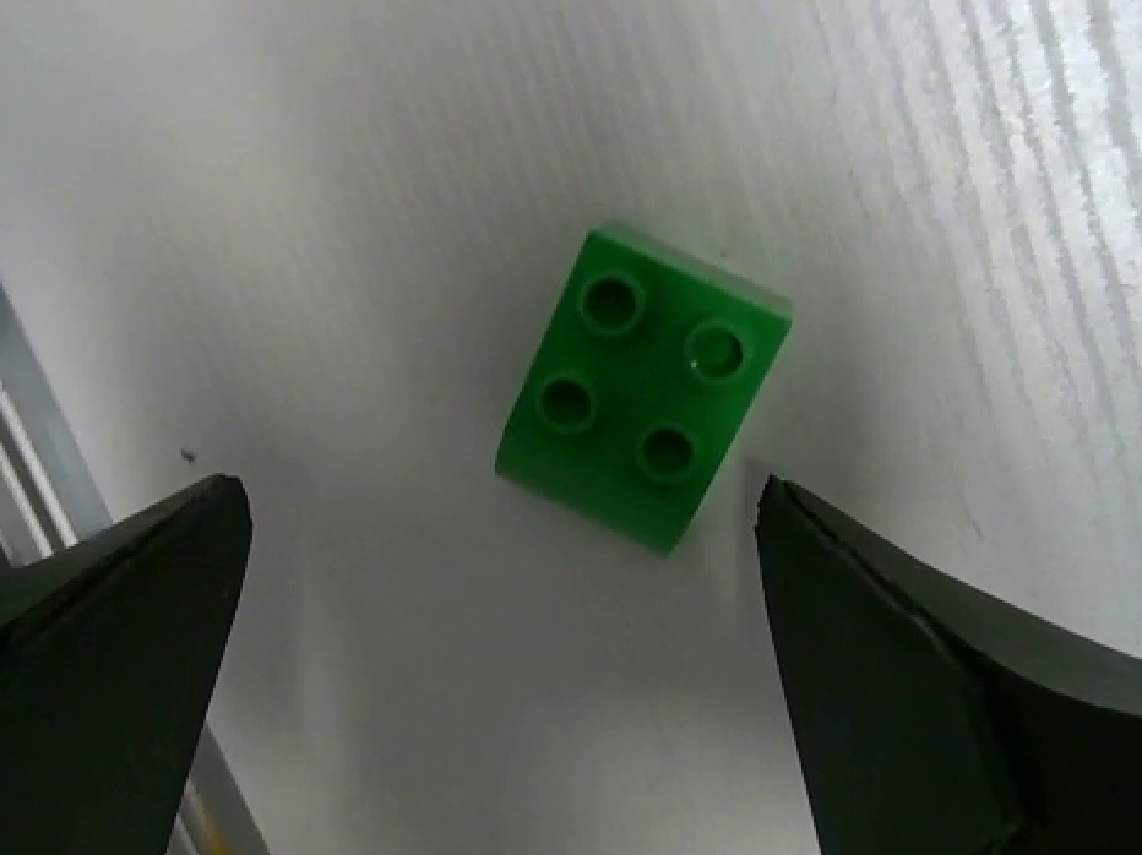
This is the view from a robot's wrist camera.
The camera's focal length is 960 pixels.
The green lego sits 13.8 centimeters from the camera.
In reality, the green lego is 3.1 centimeters wide.
